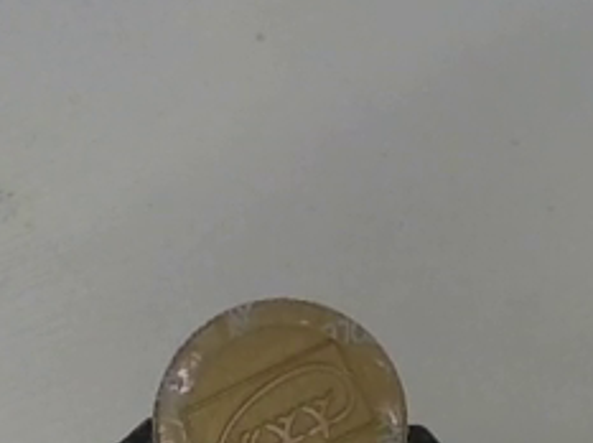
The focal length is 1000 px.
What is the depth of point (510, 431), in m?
0.30
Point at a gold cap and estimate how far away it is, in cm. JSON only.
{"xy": [281, 428], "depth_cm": 9.9}
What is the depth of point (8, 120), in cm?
32.2
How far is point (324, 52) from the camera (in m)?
0.33
